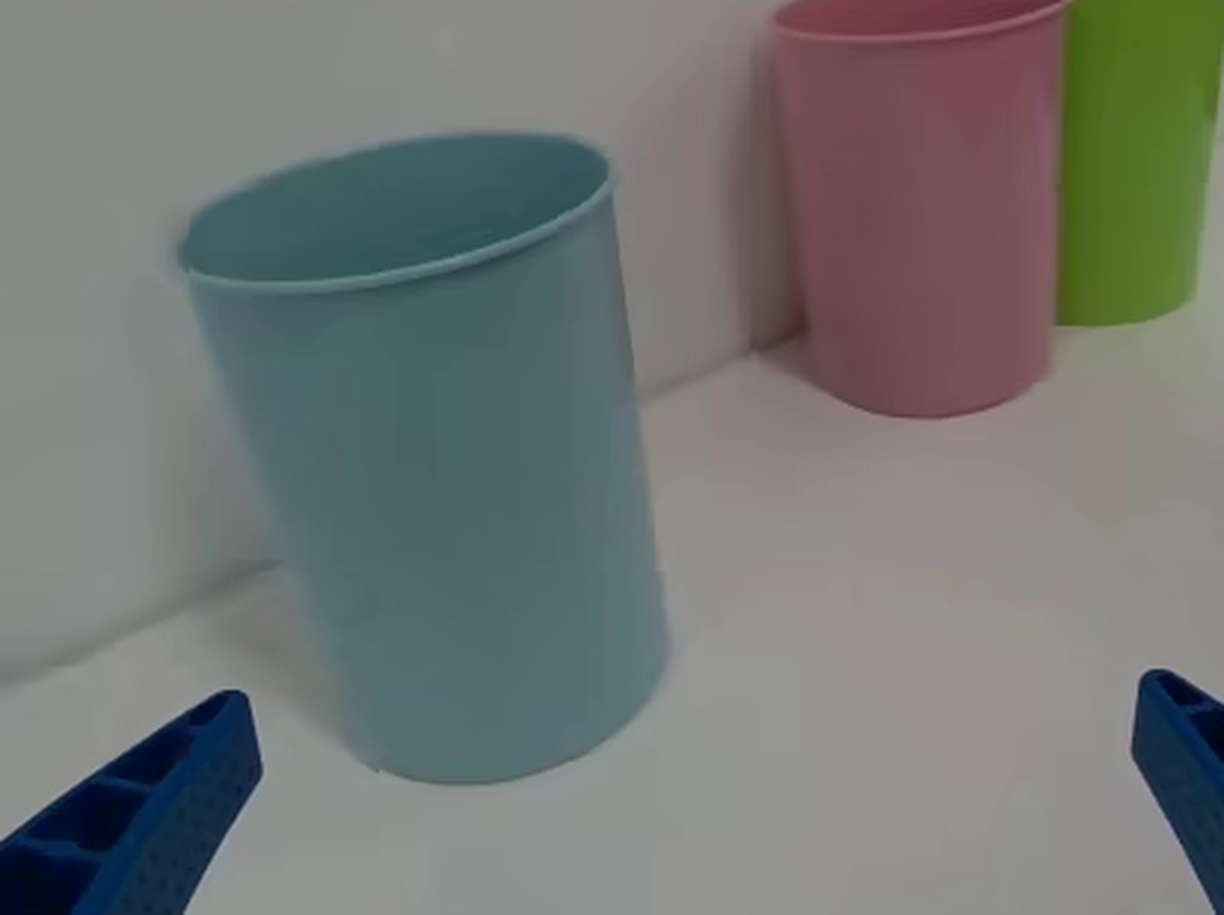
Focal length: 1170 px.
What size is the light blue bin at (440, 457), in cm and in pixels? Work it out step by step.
Real size ≈ 26.7 cm
Edges: (386, 146), (464, 781)
Size in the image = √((464 - 386)² + (781 - 146)²) = 640 px
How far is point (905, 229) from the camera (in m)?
0.63
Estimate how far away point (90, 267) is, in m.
0.53
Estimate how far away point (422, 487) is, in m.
0.40
